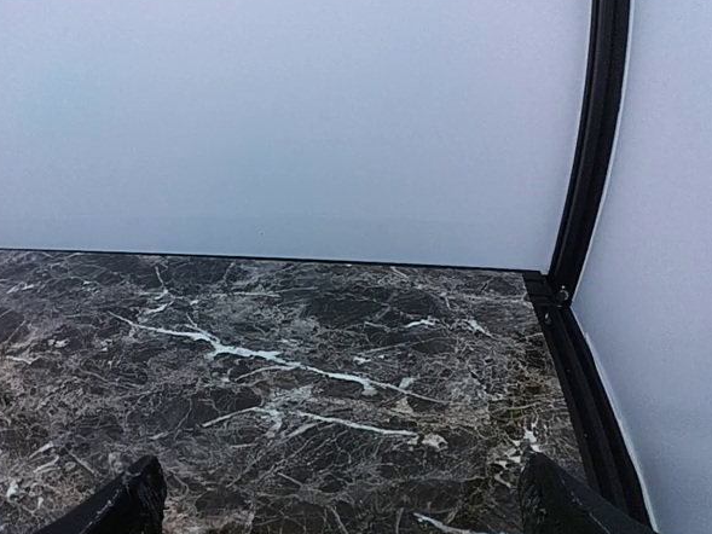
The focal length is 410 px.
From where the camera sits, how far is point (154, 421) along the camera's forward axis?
0.263 meters

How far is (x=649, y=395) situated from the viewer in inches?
10.61

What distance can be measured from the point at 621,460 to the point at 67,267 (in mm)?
631

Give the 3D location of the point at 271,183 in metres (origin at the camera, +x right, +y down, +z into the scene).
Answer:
(-0.093, -0.093, 0.444)

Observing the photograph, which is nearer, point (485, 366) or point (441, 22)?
point (485, 366)

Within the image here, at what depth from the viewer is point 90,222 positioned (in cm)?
49.5

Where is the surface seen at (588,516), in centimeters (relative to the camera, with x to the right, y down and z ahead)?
(4.6, 4.8, 6.2)

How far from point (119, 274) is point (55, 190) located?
7.71 inches

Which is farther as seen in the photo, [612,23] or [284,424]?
[612,23]

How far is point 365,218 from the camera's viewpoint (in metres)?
0.456

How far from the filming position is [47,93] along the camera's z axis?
1.315 ft

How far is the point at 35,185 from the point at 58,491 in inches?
18.43

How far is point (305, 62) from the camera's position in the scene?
0.374 meters

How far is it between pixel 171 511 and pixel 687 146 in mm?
447

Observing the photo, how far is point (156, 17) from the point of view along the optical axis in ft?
1.159

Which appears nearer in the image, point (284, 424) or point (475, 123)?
point (284, 424)

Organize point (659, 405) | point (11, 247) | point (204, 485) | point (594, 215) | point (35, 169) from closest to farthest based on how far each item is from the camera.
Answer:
point (204, 485) < point (659, 405) < point (594, 215) < point (35, 169) < point (11, 247)

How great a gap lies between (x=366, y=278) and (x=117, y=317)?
0.258m

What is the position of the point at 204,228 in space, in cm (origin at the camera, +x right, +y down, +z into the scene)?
(-18.4, -4.7, 48.2)

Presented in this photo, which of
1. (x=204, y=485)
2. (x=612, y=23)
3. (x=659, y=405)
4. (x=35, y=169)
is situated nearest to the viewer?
(x=204, y=485)

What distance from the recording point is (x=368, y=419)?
0.272 metres

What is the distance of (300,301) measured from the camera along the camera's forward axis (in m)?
0.390

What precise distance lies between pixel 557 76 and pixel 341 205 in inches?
10.63
